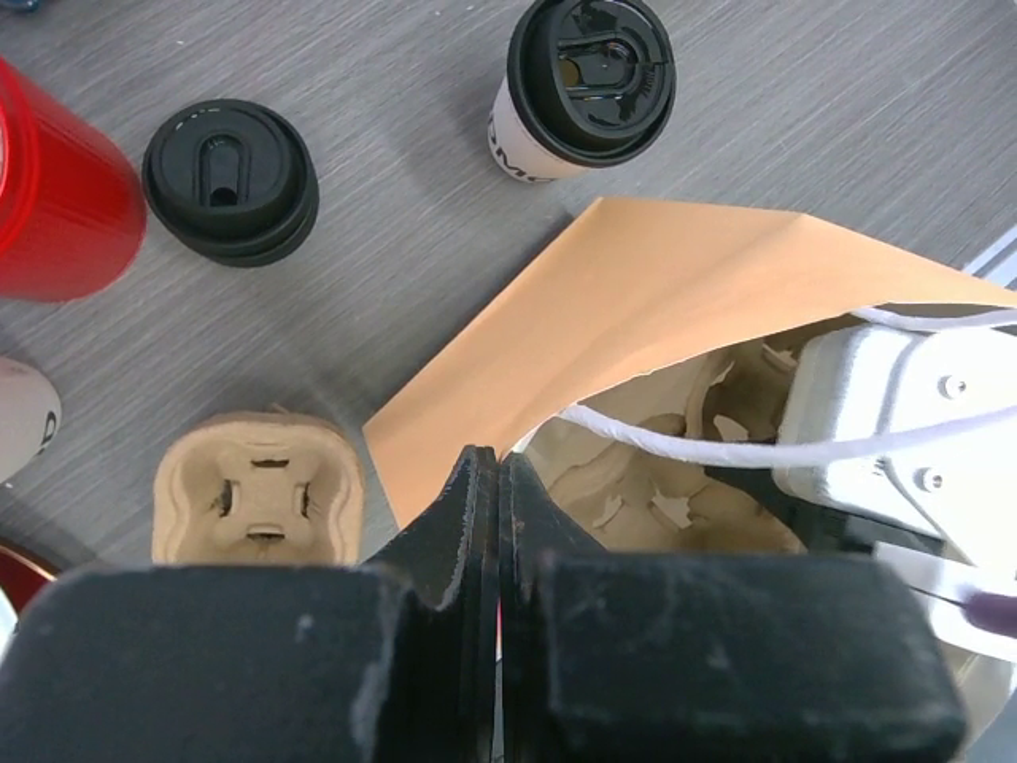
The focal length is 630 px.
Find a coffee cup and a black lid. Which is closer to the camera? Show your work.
Coffee cup: pixel (583, 102), depth ≈ 29.9 cm
Black lid: pixel (228, 174), depth ≈ 33.1 cm
Depths: 29.9 < 33.1
Closer: coffee cup
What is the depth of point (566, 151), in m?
0.307
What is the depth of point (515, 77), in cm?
29.3
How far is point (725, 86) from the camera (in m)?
0.450
